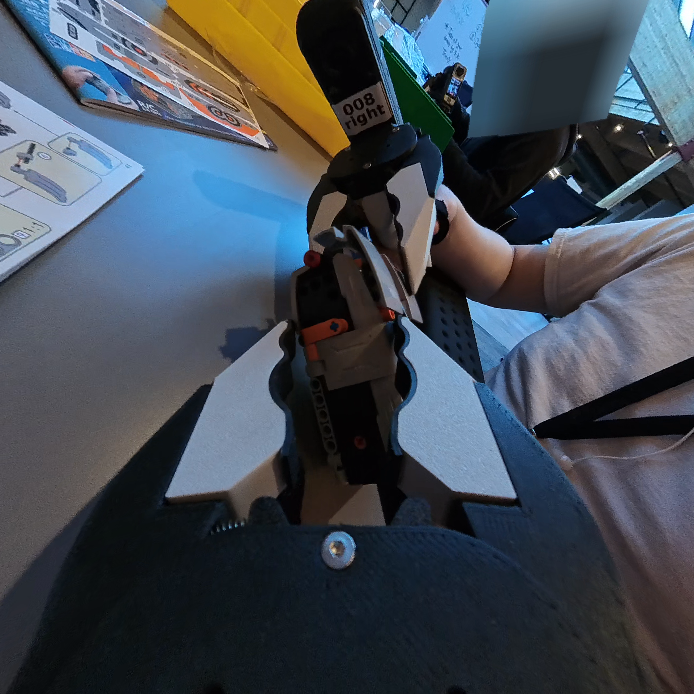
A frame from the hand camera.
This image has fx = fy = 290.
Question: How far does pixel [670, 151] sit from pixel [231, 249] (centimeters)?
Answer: 722.5

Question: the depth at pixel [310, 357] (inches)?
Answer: 5.4

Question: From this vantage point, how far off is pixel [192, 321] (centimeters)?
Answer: 16.2

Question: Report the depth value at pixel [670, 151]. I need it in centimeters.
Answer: 446.7

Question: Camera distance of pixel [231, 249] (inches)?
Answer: 8.3

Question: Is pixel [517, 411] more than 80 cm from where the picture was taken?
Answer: no

